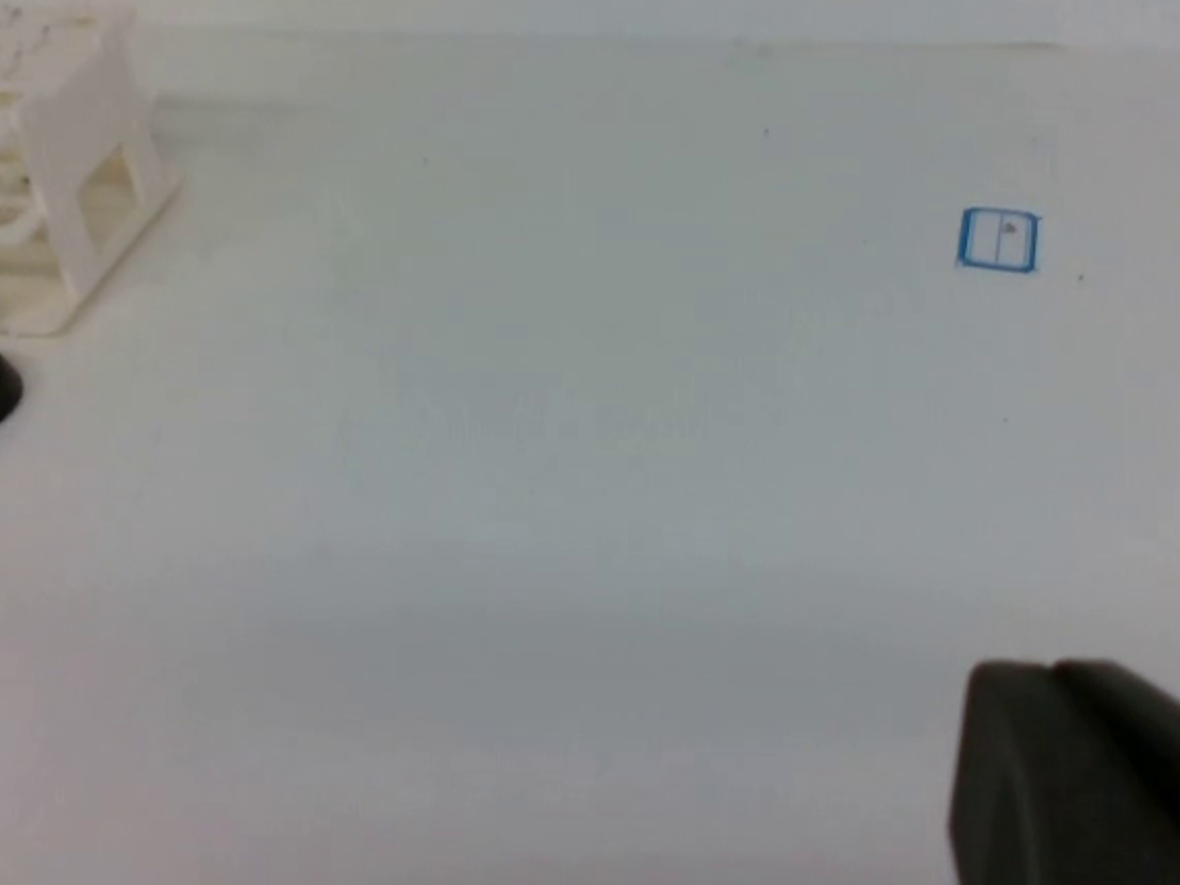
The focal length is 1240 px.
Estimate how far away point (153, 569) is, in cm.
34.8
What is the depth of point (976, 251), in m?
0.450
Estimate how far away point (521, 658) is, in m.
0.321
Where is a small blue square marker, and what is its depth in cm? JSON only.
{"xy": [1001, 238], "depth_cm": 45.5}
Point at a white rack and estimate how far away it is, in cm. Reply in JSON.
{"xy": [36, 176], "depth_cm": 40.5}
